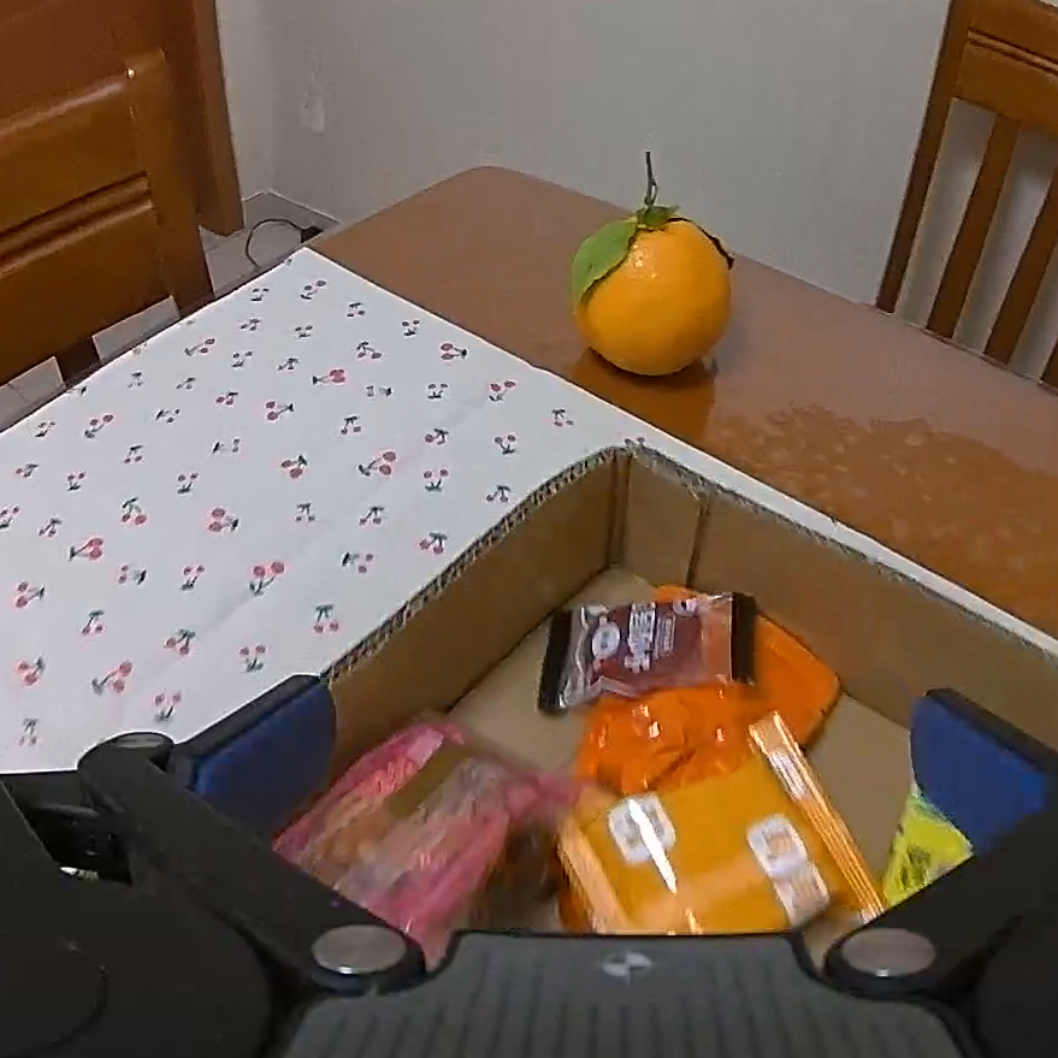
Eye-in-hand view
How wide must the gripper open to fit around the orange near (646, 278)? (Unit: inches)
roughly 3.2 inches
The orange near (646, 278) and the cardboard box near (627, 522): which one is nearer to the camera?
the cardboard box
